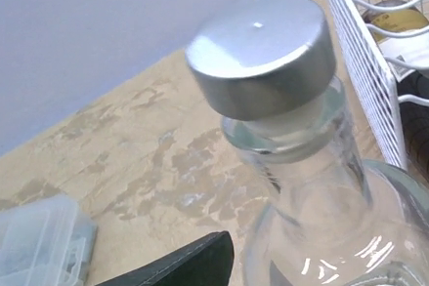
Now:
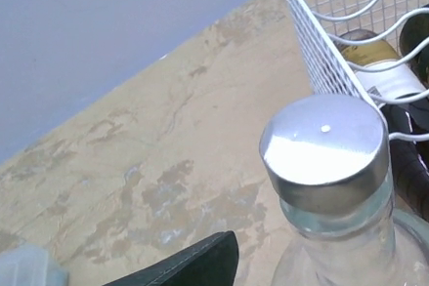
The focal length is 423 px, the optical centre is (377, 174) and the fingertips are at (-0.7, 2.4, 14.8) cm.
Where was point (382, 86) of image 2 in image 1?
[409, 55]
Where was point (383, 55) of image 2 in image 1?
[415, 25]
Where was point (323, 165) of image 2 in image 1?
[243, 61]
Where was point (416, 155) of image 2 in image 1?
out of view
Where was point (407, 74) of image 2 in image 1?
out of view
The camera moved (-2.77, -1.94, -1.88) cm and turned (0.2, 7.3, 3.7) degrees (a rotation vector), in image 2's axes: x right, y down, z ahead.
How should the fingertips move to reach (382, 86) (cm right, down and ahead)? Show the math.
Match in image 1: (409, 55)
Lens distortion: small
With the camera's turn undone = (409, 55) rotated by (-0.2, -7.3, -3.7) degrees = (347, 57)
Parallax in x = 347 - 382 = -35 px
Pixels from centre = 347 - 377 = -30 px
Depth = (focal length * move right - pixels from centre * move ahead) / parallax = (423 * (-2.77) - (-30) * (-1.88)) / (-35) = (-1171.71 - 56.4) / (-35) = -1228.11 / (-35) = 35.1 cm
Right of the camera = (x - centre x) * depth / focal length = (382 - 377) * 35.1 / 423 = 0.4 cm
Down from the camera = (y - centre y) * depth / focal length = (86 - 174) * 35.1 / 423 = -7.3 cm
From the fingertips = (right, down, depth) - fingertips = (0.4, -7.3, 35.1) - (-0.7, 2.4, 14.8) = (1.1, -9.7, 20.3) cm
Would closing now pinch that exact spot? no
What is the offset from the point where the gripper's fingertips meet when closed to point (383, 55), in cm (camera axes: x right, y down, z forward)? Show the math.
Match in image 1: (415, 25)
Lens distortion: small
With the camera's turn undone = (415, 25) rotated by (-0.2, -7.3, -3.7) degrees = (351, 27)
Parallax in x = 351 - 383 = -32 px
Pixels from centre = 351 - 377 = -26 px
Depth = (focal length * move right - pixels from centre * move ahead) / parallax = (423 * (-2.77) - (-26) * (-1.88)) / (-32) = (-1171.71 - 48.88) / (-32) = -1220.59 / (-32) = 38.1 cm
Right of the camera = (x - centre x) * depth / focal length = (383 - 377) * 38.1 / 423 = 0.5 cm
Down from the camera = (y - centre y) * depth / focal length = (55 - 174) * 38.1 / 423 = -10.7 cm
From the fingertips = (right, down, depth) - fingertips = (0.5, -10.7, 38.1) - (-0.7, 2.4, 14.8) = (1.2, -13.1, 23.3) cm
Would closing now pinch that exact spot? no
